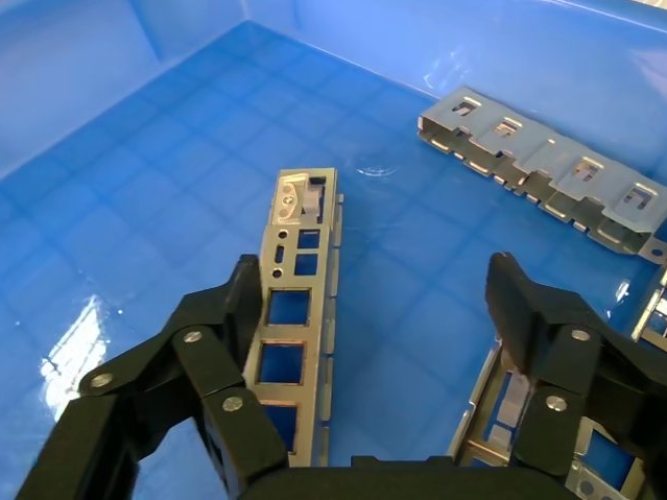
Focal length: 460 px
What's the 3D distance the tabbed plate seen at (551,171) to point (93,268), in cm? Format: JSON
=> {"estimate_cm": 21.6}
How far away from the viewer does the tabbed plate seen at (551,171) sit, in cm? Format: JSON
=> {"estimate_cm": 19.4}
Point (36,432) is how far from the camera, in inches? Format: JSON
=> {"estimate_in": 7.1}
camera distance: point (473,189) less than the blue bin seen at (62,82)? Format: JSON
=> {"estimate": true}
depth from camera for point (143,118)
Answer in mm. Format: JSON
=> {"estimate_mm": 280}
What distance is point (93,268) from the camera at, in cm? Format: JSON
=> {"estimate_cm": 22.0}
